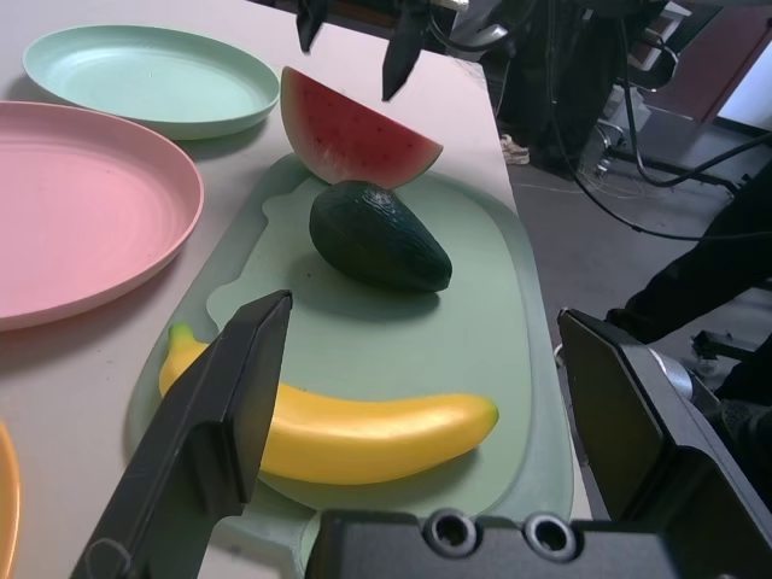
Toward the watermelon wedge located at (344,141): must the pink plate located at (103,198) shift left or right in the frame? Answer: Right.
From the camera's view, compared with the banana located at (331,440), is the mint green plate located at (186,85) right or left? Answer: Left.
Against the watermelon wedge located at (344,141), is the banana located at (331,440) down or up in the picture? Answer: Down.
